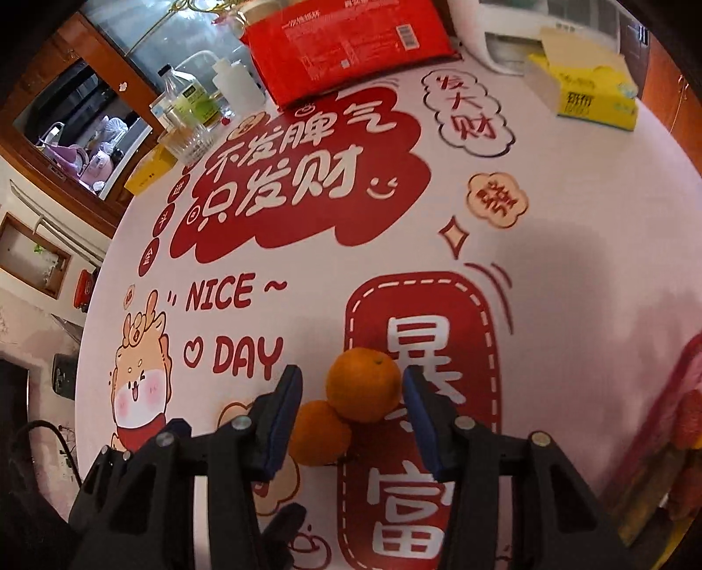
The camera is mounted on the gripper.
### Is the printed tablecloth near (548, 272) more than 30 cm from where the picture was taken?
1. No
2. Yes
1.

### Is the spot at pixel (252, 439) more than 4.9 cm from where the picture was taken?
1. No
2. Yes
2.

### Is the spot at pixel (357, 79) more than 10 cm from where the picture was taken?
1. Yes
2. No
1.

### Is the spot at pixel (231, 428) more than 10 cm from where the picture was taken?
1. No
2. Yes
1.

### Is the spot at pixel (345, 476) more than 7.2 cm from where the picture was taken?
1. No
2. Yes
2.

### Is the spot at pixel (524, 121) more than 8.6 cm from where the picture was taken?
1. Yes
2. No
1.

